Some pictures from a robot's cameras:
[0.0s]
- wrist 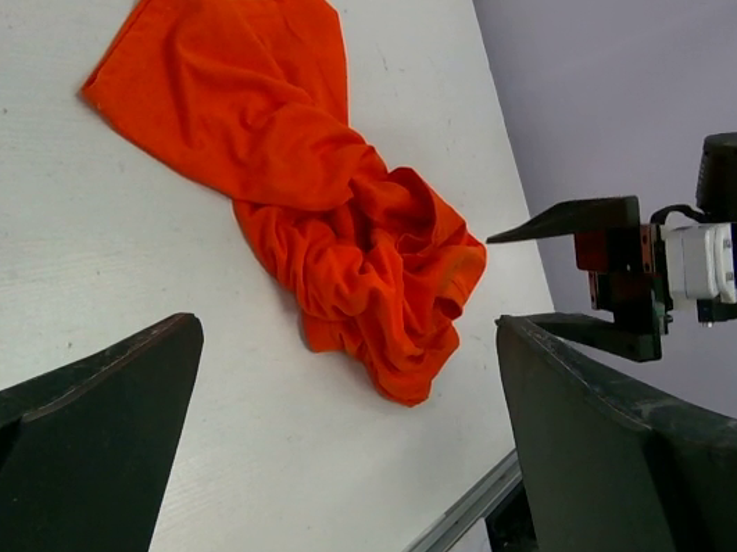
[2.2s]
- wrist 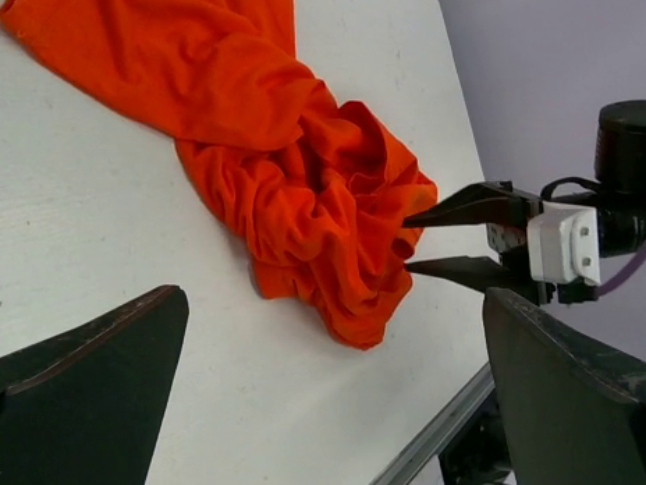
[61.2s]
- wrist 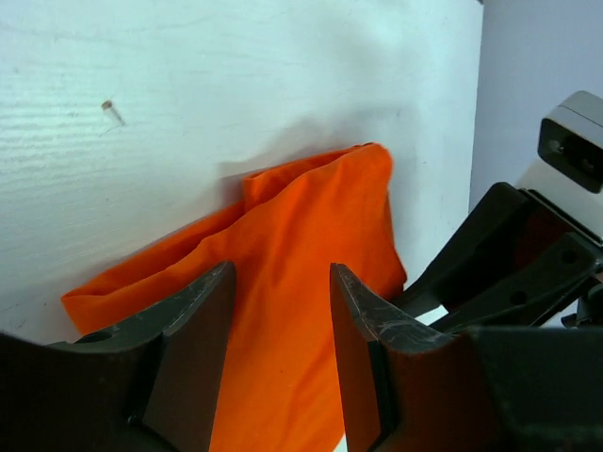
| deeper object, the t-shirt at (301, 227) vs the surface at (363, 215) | The surface at (363, 215). |
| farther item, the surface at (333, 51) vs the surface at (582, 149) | The surface at (333, 51). |
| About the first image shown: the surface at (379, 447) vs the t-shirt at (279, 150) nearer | The t-shirt at (279, 150). |
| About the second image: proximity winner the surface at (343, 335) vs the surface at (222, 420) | The surface at (222, 420). |
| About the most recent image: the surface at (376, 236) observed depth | 23.7 centimeters. |
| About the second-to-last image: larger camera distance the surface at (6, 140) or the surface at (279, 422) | The surface at (279, 422). |
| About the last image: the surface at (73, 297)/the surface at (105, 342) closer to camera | The surface at (105, 342). |
